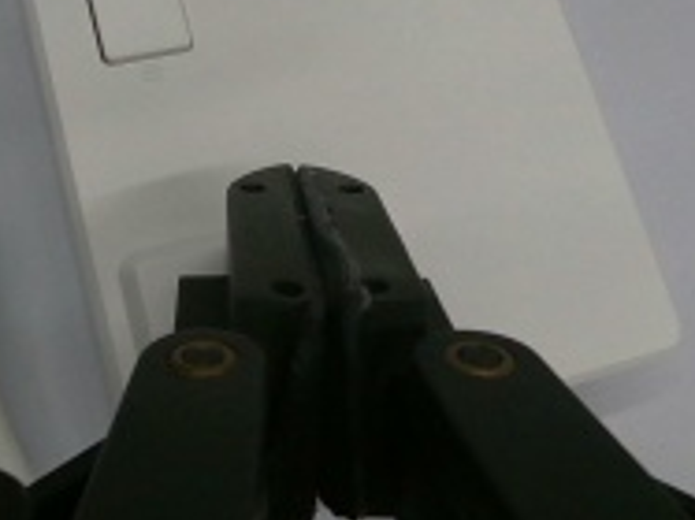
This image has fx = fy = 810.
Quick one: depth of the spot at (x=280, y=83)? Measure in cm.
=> 12
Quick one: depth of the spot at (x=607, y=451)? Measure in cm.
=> 7
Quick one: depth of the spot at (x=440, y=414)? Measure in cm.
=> 7
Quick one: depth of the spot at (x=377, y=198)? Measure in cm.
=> 10
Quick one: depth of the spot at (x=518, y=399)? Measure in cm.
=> 7
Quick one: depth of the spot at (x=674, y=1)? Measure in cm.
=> 18
